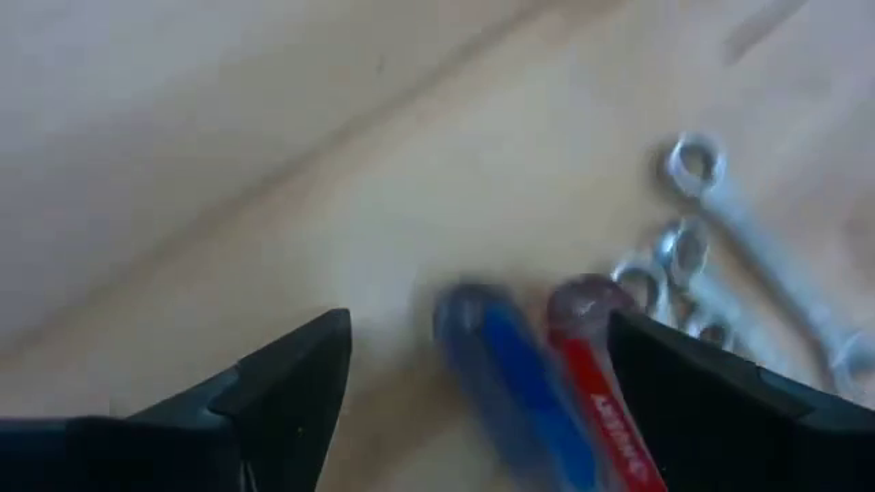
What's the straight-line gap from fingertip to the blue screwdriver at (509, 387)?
0.017 m from the fingertips.
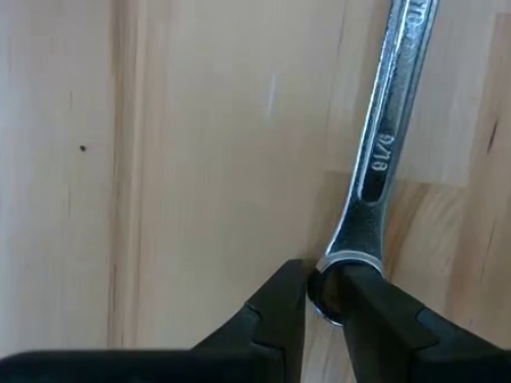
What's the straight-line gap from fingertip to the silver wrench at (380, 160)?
0.037 m from the fingertips.
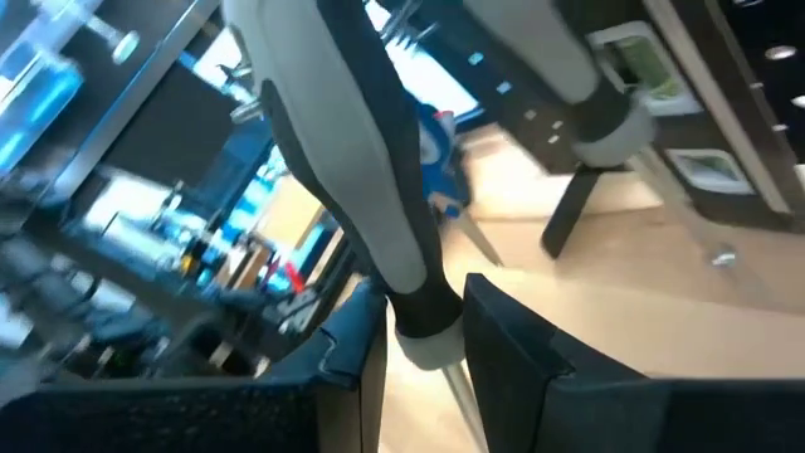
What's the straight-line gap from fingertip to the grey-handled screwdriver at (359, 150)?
0.049 m from the fingertips.
